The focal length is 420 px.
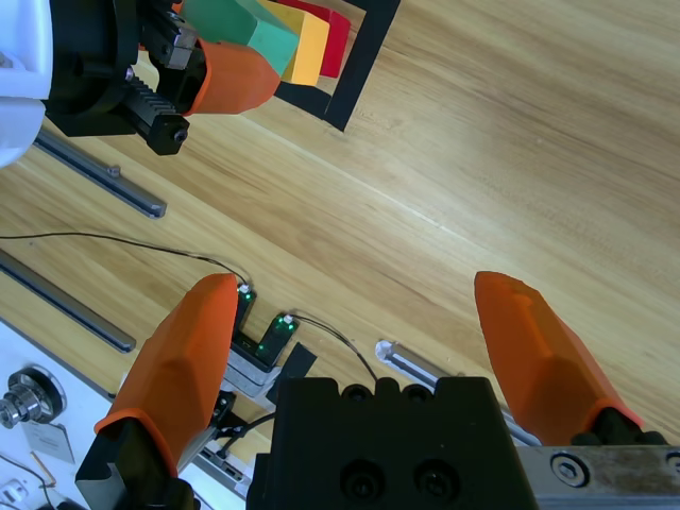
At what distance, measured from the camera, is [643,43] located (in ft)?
0.81

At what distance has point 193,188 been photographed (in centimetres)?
39.6

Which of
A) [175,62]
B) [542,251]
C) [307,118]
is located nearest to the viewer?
[175,62]

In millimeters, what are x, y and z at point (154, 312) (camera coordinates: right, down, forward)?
(-211, 56, 472)

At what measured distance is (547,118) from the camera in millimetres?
278

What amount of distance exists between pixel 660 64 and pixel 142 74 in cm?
39.5

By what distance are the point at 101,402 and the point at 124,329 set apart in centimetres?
15.3

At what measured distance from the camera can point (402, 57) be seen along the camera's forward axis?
0.30 meters

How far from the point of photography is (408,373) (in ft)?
1.20

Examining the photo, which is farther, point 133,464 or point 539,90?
point 539,90

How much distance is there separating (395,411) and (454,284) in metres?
0.28

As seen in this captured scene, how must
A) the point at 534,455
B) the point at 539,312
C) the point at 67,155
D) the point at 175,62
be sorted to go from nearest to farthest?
the point at 534,455
the point at 539,312
the point at 175,62
the point at 67,155

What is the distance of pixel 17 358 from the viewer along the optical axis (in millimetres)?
610

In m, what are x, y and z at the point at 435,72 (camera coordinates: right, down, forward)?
(0.067, -0.135, 0.292)

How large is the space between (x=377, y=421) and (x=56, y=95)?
0.461ft

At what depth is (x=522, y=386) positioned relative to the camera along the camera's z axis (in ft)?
0.37

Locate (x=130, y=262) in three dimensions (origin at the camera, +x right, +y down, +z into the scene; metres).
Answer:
(-0.232, -0.001, 0.458)

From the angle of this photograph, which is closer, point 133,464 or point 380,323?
point 133,464

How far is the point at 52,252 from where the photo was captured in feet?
1.63

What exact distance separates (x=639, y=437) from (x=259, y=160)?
1.091 feet

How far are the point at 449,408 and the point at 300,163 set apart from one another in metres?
0.30

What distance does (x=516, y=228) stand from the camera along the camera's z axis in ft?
1.01

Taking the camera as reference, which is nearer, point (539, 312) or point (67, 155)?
point (539, 312)
